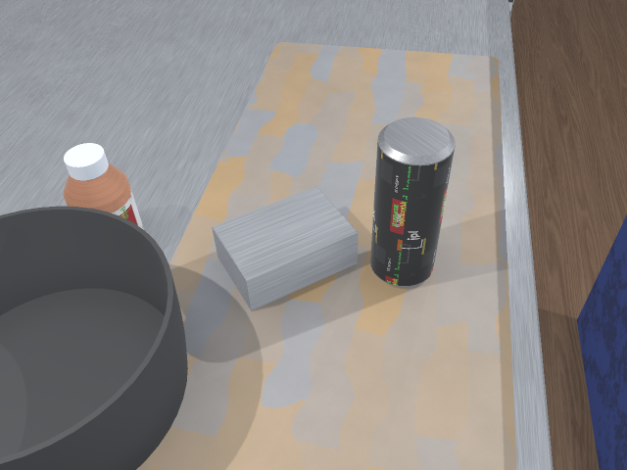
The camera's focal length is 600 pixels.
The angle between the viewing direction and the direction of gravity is 45 deg.
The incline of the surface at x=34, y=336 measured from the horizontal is 0 deg.
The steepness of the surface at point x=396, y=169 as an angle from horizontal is 90 deg.
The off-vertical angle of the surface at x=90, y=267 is 6 deg.
